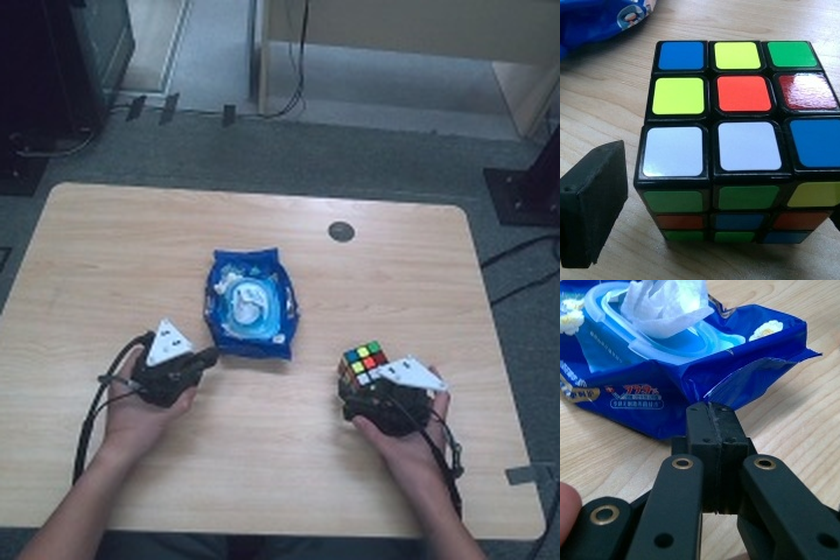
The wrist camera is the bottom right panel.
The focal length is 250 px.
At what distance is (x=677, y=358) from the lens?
0.14 m

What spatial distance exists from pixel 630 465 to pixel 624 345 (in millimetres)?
70

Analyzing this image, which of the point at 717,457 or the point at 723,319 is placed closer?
the point at 717,457

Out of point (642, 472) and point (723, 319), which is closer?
point (642, 472)

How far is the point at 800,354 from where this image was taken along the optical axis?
0.544 feet

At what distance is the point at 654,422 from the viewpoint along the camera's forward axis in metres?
0.14

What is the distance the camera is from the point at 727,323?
7.67 inches

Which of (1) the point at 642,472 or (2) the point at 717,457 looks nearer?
(2) the point at 717,457

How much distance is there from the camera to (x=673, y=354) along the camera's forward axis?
0.15 meters

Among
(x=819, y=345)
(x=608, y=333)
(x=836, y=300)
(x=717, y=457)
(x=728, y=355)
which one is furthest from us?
(x=836, y=300)

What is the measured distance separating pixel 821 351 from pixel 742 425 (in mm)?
119

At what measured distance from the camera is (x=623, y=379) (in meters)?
0.14

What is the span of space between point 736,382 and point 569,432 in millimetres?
100

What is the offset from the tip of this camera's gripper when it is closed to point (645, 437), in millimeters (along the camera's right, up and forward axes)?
(-34, -8, 37)

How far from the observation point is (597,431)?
0.15 meters

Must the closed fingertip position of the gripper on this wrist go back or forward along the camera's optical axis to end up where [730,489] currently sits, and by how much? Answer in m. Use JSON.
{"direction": "back", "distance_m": 0.031}

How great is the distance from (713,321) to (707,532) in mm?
147

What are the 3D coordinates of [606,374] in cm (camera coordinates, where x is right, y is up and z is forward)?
(-5.3, 2.5, 13.9)

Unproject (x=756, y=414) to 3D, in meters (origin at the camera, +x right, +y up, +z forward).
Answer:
(0.037, 0.003, 0.172)

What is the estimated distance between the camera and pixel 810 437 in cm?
16.5

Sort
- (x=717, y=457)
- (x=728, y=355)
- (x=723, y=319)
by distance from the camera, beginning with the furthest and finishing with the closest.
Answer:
(x=723, y=319), (x=728, y=355), (x=717, y=457)

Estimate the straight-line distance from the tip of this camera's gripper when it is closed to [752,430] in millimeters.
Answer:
60

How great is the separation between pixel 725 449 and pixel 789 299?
266 mm

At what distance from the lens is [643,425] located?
14.2 centimetres

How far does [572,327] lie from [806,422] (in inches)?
6.44

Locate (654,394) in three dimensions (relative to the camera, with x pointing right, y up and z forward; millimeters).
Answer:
(-23, 13, 130)

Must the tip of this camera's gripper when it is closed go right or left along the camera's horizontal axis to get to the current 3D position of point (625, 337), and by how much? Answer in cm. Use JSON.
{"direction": "left", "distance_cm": 4.5}
